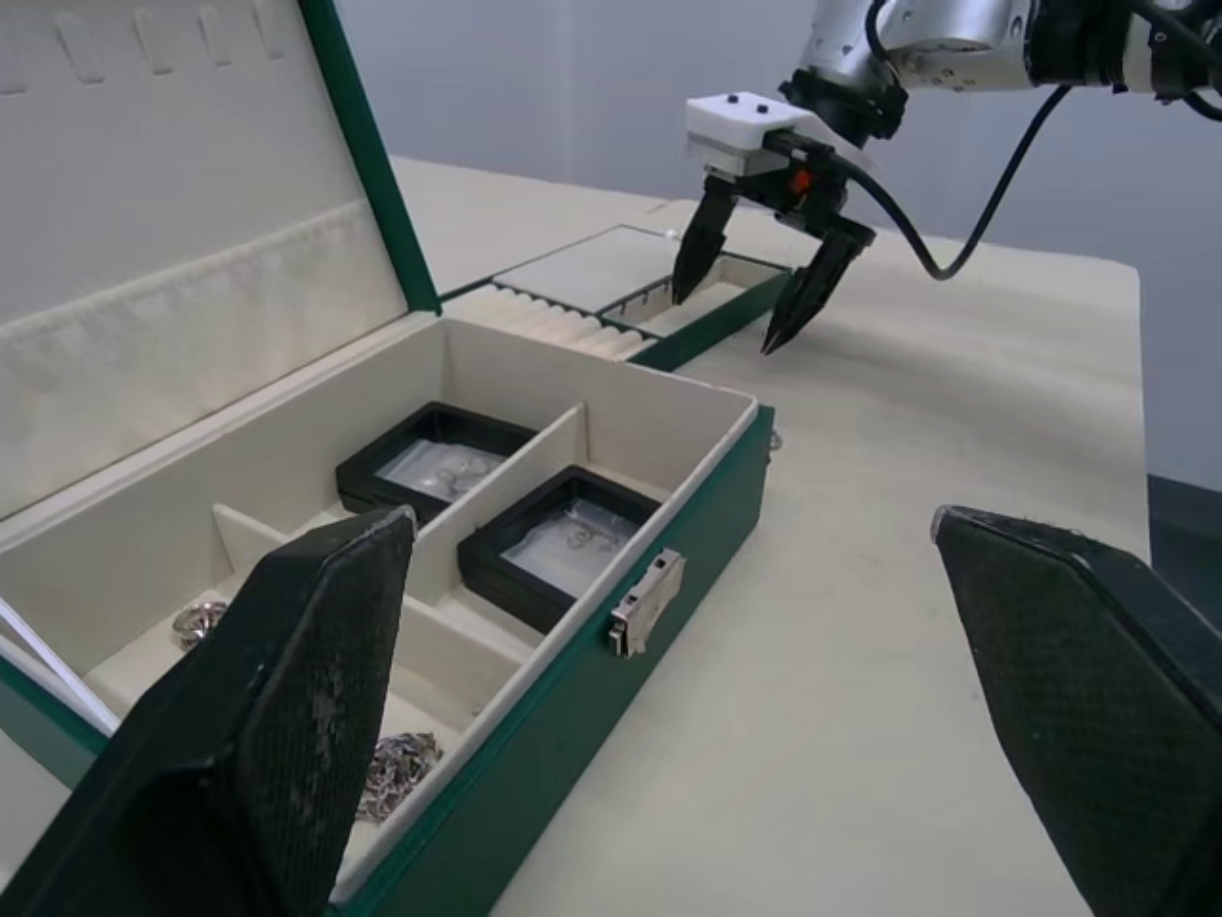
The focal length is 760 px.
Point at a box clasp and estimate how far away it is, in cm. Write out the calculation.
Pixel: (646, 600)
Edge pixels: (615, 654), (674, 553)
Apparent span = √((674 - 615)² + (654 - 553)²) = 117 px
Real span ≈ 3.4 cm
Depth = focal length · real span / apparent span = 760 · 3.4 / 117 = 22.1 cm
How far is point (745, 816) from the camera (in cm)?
21.9
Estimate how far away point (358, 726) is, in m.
0.08
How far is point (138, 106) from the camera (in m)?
0.26
